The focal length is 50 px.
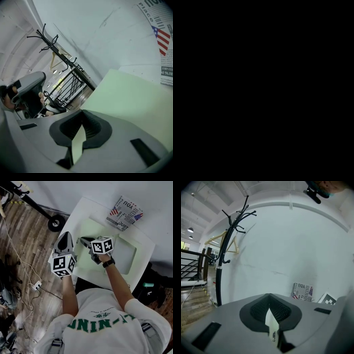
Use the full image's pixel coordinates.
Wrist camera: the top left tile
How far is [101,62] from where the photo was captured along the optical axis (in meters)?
0.462

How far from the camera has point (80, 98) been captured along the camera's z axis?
212.4 centimetres

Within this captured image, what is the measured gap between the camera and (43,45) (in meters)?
2.087

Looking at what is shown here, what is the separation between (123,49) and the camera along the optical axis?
209mm

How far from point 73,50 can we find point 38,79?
2.645ft

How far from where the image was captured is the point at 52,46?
0.409 metres

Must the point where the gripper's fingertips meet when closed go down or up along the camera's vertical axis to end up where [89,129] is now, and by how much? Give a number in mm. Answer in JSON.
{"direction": "down", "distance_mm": 30}

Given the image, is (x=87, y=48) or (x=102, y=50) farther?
(x=87, y=48)

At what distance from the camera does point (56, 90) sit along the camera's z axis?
2.351 meters

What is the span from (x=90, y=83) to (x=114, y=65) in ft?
1.217

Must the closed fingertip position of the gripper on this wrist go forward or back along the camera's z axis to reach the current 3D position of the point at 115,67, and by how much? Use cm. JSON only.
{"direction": "forward", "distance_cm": 26.8}

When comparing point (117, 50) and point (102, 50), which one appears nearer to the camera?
point (117, 50)

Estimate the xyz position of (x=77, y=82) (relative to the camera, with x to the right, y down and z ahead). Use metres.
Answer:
(-0.443, -0.219, 2.600)

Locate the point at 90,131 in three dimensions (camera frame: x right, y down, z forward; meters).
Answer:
(0.008, 0.085, 0.079)

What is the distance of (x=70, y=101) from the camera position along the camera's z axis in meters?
2.427

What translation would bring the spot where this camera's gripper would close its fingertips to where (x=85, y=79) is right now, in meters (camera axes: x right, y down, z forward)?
(0.007, -0.133, 0.527)

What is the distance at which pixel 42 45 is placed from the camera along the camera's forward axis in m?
2.024

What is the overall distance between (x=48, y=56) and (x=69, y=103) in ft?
13.068

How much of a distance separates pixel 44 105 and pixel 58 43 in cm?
125.9

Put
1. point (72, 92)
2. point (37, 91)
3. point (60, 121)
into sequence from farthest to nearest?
point (72, 92) → point (37, 91) → point (60, 121)

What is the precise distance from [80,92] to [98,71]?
5.917 ft

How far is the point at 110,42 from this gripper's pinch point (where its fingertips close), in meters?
0.367

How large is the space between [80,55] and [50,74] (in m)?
4.531

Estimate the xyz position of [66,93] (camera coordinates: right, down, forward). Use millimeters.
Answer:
(-1001, 346, 2519)

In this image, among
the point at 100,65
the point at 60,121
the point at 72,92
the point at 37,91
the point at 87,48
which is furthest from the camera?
the point at 72,92

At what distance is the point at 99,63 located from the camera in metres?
0.506

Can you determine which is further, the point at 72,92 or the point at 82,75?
the point at 72,92
